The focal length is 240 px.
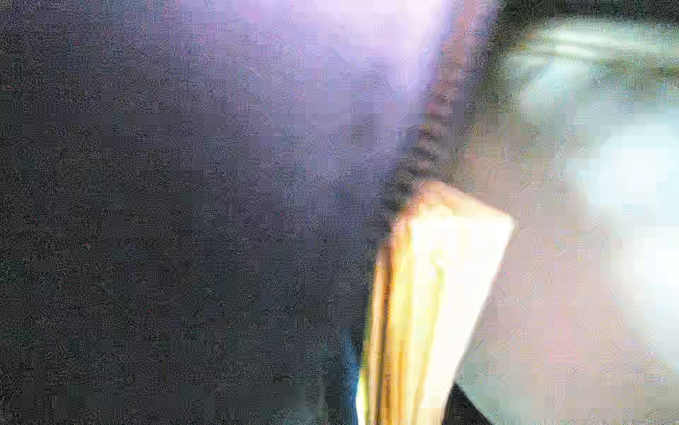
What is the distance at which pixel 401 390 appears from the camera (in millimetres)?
64

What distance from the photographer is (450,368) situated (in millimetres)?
64

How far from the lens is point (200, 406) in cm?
6.5

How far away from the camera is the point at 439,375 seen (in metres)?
0.07
